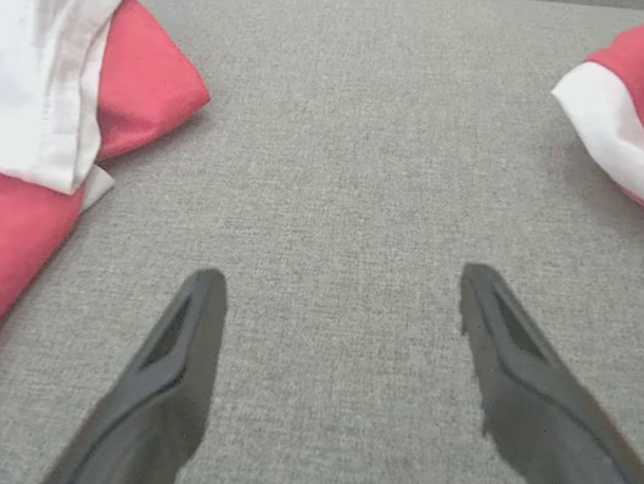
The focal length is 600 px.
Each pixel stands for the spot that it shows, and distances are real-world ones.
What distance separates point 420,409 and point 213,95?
0.175 m

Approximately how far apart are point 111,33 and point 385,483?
22.3 cm

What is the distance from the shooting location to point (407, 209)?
0.215 m

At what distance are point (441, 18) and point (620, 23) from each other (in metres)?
0.108

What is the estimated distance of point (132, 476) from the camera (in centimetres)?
7.0

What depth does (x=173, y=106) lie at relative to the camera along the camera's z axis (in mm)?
243

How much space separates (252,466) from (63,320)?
0.252 ft

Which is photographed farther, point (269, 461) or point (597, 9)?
point (597, 9)

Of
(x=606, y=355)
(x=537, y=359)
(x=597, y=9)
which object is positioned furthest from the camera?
(x=597, y=9)

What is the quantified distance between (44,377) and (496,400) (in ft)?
0.453

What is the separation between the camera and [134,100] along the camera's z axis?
242 mm

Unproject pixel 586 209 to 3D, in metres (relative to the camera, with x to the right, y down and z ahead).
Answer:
(0.097, -0.012, 0.215)

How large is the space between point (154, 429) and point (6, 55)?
0.194m

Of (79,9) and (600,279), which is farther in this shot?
(79,9)

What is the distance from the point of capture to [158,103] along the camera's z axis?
243 mm

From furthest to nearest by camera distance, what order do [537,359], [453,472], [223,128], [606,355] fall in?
1. [223,128]
2. [606,355]
3. [453,472]
4. [537,359]

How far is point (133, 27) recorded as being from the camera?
26.9 centimetres

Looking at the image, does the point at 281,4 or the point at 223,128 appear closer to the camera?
the point at 223,128

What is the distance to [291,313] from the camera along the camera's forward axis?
184 millimetres

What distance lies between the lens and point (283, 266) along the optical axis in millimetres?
198

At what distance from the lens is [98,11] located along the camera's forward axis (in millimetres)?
265

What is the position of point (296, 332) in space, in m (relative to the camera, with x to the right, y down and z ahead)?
(-0.008, 0.027, 0.180)

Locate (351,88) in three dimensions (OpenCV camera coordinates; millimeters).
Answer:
(14, -71, 276)
